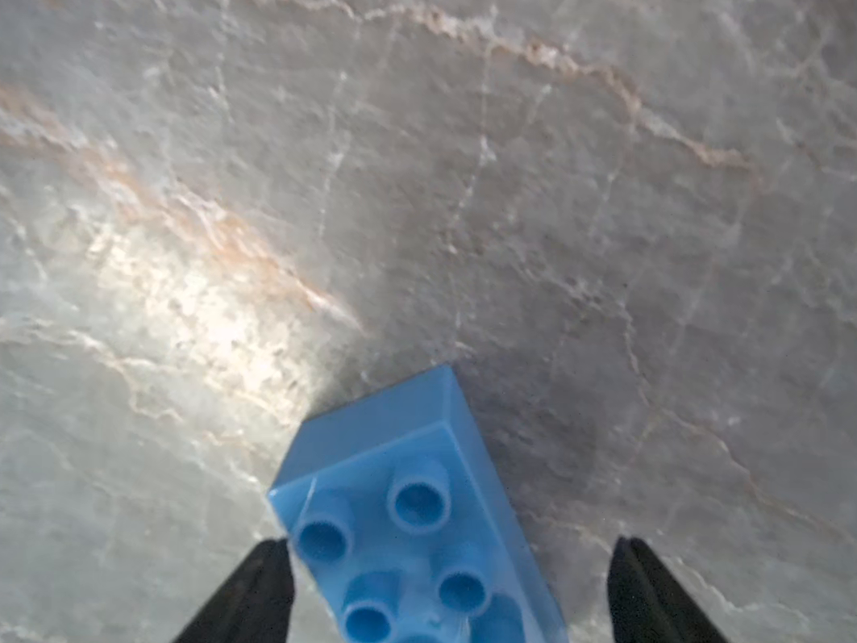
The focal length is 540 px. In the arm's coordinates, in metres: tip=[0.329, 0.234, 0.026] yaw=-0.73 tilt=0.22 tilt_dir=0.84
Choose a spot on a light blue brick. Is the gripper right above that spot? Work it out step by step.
Light blue brick: pixel (389, 500)
Where the gripper would land: (449, 576)
Error right in the image ≈ -0.009 m
Error up in the image ≈ 0.022 m
Image right, in the arm's axes = (cos(yaw), sin(yaw)) = (cos(-0.73), sin(-0.73)) = (0.745, -0.667)
Image up, in the arm's axes = (-sin(yaw), cos(yaw)) = (0.667, 0.745)
Move = error right × image right + error up × image up = -0.009 × (0.745, -0.667) + 0.022 × (0.667, 0.745) = (0.008, 0.022) m
New position = tip + move = (0.329, 0.234) + (0.008, 0.022) = (0.337, 0.256) m
Distance to move = √(0.008² + 0.022²) = 0.023 m
Lined up (within 0.02 m)? 0.023 ≥ 0.02, so no
